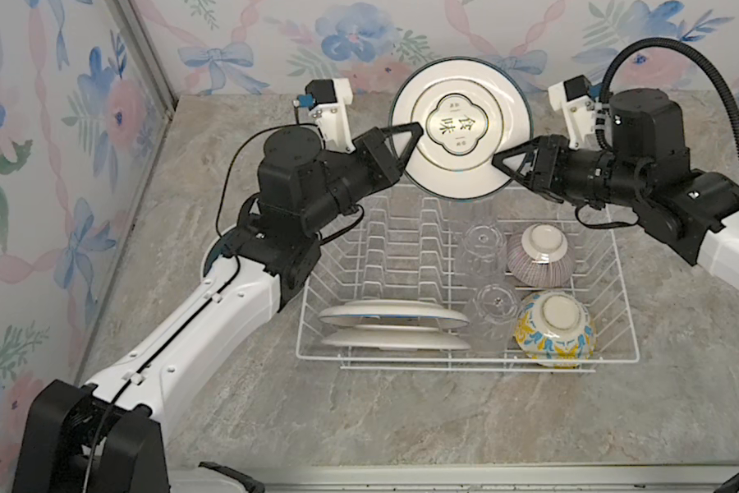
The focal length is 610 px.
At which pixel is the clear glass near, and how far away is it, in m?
(482, 314), 0.818 m
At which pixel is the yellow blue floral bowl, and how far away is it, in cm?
(553, 329), 85.4 cm
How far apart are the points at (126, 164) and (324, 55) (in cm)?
41.3
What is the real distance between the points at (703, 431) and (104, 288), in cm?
94.8
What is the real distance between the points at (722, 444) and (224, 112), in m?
1.01
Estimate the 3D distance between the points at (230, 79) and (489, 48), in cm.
51.8
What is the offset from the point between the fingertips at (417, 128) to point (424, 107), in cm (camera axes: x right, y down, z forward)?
0.8, -2.6, -0.3
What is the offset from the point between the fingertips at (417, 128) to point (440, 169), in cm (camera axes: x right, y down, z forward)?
2.9, 5.1, -0.8
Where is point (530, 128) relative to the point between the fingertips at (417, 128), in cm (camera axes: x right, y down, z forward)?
14.0, 0.0, -0.8
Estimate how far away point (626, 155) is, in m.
0.62
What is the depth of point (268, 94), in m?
1.24
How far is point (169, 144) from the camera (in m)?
1.17
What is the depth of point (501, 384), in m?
0.88
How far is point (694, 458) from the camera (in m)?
0.82
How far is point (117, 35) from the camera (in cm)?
108.2
